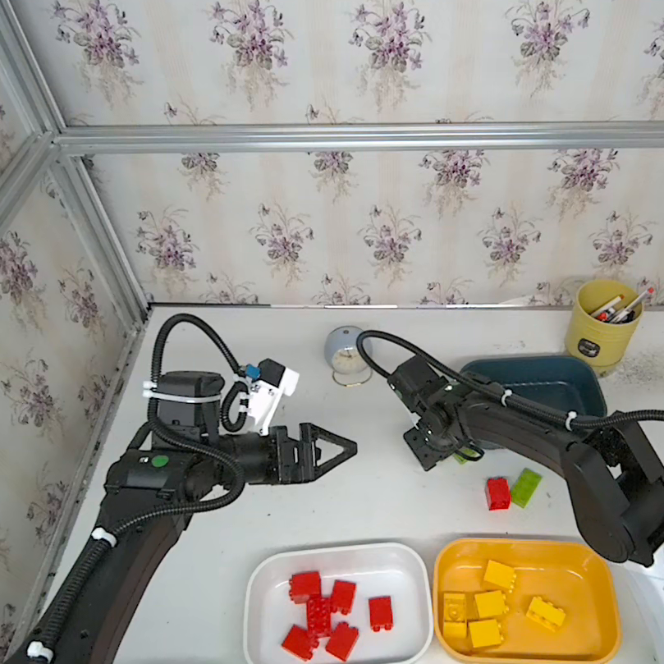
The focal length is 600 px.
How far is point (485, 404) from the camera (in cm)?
71.5
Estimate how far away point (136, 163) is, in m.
1.07
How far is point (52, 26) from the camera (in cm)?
90.1
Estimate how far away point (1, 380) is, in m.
0.87
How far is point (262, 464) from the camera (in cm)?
67.5
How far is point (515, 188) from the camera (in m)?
1.11
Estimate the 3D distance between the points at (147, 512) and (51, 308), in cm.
63.1
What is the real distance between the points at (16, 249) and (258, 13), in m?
0.51
